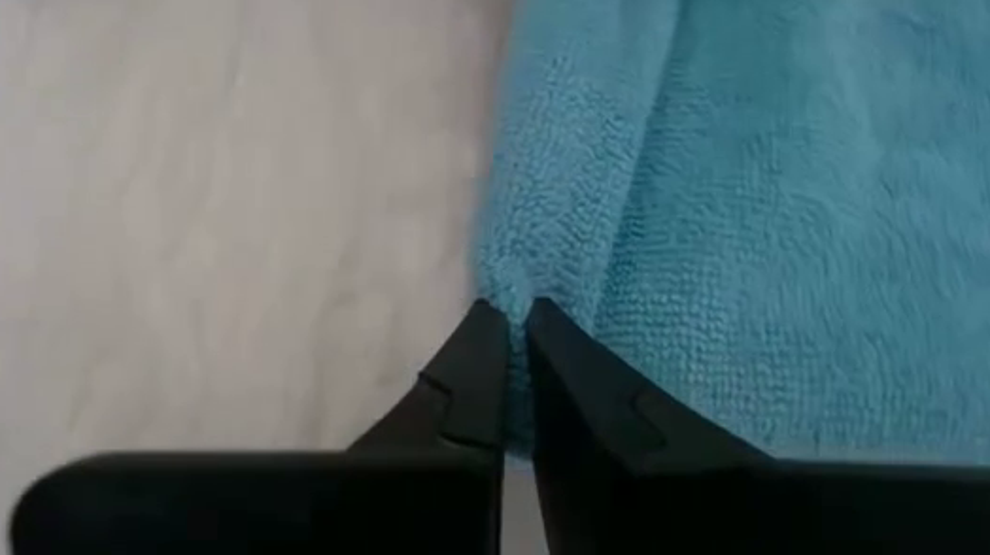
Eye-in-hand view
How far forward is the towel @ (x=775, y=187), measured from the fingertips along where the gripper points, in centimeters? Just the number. 2.7
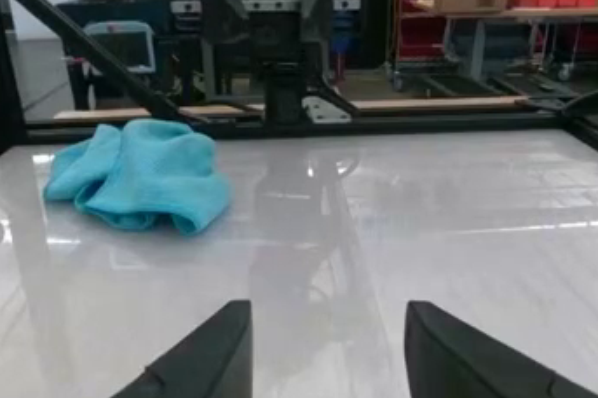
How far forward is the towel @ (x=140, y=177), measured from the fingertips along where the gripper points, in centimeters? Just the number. 36.2
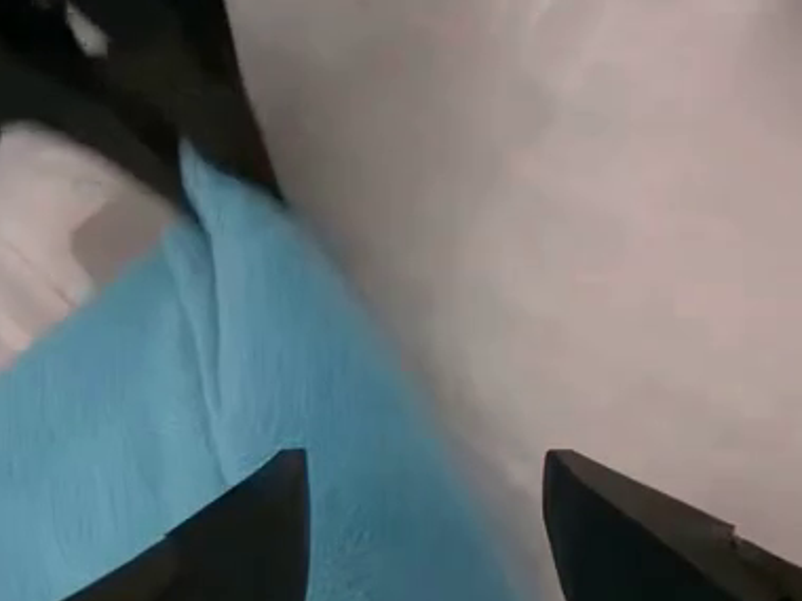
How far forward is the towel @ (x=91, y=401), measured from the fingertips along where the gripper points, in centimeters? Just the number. 10.5
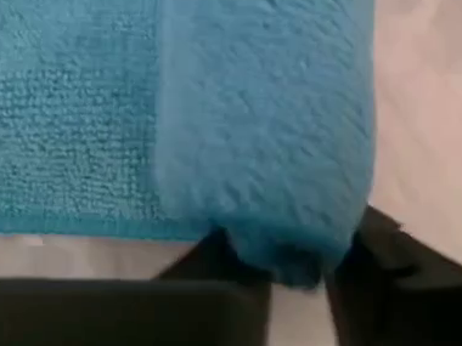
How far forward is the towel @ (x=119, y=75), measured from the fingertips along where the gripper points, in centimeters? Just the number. 0.5
